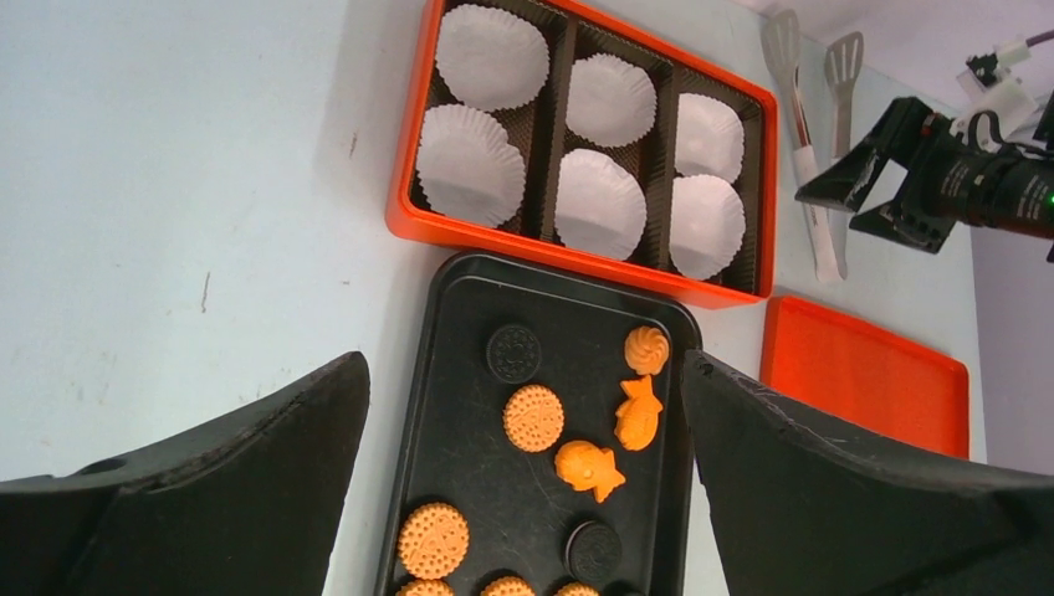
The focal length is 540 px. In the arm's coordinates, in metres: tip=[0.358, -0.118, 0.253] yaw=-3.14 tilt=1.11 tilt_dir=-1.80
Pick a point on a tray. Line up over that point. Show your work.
Tray: pixel (466, 373)
Spot straight below the gripper: (378, 384)
Error right in the image ≈ 0.063 m
Error up in the image ≈ 0.009 m
Image right, in the arm's axes = (cos(yaw), sin(yaw)) = (cos(-3.14), sin(-3.14)) = (-1.000, -0.002)
Image up, in the arm's axes = (-sin(yaw), cos(yaw)) = (0.002, -1.000)
Move = error right * image right + error up * image up = 0.063 * (-1.000, -0.002) + 0.009 * (0.002, -1.000) = (-0.063, -0.009) m
Target = tip + move = (0.358, -0.118) + (-0.063, -0.009) = (0.295, -0.127) m
Distance to move = sqrt((-0.063)^2 + (-0.009)^2) = 0.064 m
Lined up already (within 0.02 m)? 0.064 >= 0.02, so no
